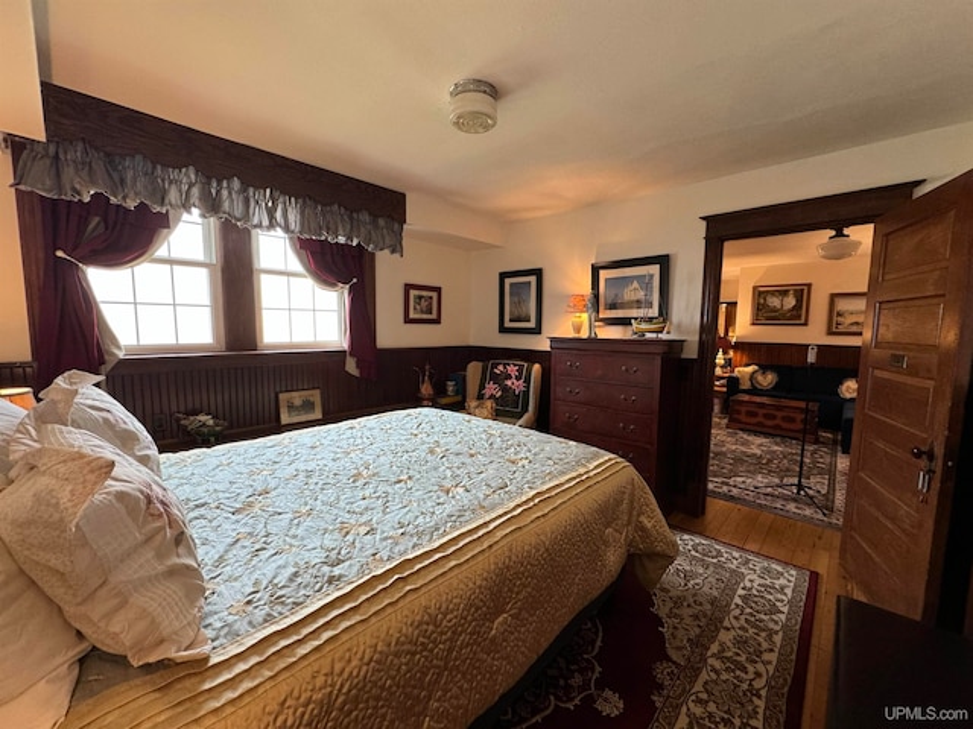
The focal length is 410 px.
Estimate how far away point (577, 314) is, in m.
3.61
